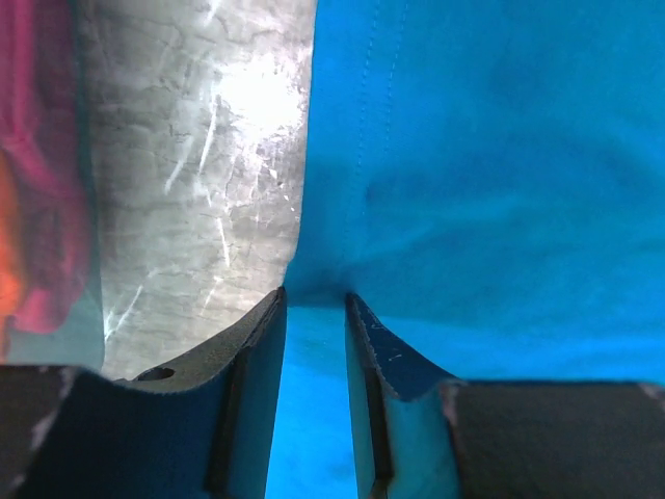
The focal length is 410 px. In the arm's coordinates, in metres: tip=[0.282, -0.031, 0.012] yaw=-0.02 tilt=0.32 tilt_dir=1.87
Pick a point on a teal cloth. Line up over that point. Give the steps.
Teal cloth: at (483, 200)
Where the gripper would land: (317, 291)
Gap right in the picture ≈ 0.051 m
Gap up in the picture ≈ 0.043 m
Picture right, in the arm's axes = (cos(yaw), sin(yaw)) = (cos(-0.02), sin(-0.02)) = (1.000, -0.020)
Picture up, in the arm's axes = (-sin(yaw), cos(yaw)) = (0.020, 1.000)
Move = gap right · picture right + gap up · picture up = 0.051 · (1.000, -0.020) + 0.043 · (0.020, 1.000) = (0.052, 0.042) m
New position = tip + move = (0.282, -0.031) + (0.052, 0.042) = (0.334, 0.011) m
Length of the move = √(0.052² + 0.042²) = 0.067 m
Lined up to begin with (within 0.02 m)? 0.067 ≥ 0.02, so no
